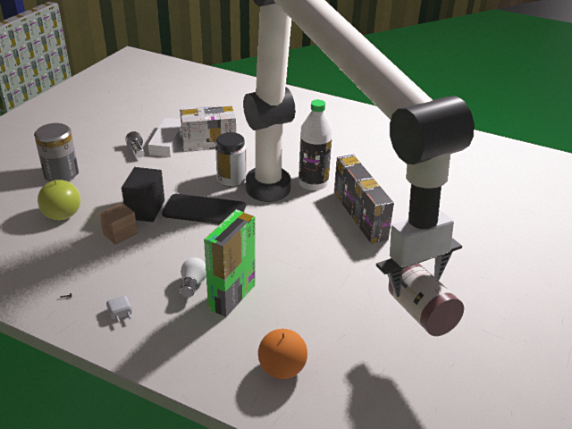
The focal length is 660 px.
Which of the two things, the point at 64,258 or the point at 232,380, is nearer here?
the point at 232,380

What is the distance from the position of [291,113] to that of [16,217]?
0.58 m

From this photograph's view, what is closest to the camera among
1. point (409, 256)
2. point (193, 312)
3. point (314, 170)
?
point (409, 256)

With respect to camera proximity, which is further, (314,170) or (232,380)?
(314,170)

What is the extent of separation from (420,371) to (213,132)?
751mm

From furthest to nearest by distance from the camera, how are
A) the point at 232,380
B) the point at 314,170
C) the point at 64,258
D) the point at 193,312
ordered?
the point at 314,170, the point at 64,258, the point at 193,312, the point at 232,380

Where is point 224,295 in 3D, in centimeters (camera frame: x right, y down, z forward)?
(-10.0, 13.2, 107.2)

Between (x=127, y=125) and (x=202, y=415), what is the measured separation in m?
0.88

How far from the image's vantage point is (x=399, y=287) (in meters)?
0.96

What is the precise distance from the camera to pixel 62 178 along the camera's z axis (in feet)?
4.58

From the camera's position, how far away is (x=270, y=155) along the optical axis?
4.336ft

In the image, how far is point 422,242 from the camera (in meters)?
0.91

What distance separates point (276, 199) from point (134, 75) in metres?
0.72

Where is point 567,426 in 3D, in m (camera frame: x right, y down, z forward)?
(0.406, 0.306, 0.946)

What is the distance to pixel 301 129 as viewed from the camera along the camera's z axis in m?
1.35

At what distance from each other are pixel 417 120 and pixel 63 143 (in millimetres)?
836

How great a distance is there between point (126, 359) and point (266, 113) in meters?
0.52

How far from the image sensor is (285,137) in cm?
158.8

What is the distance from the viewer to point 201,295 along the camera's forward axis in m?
1.14

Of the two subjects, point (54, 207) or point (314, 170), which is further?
point (314, 170)

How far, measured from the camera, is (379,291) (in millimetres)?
1162

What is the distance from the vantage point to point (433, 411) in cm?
96.1

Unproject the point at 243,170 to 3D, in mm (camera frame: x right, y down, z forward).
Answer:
(-91, -94, 1398)
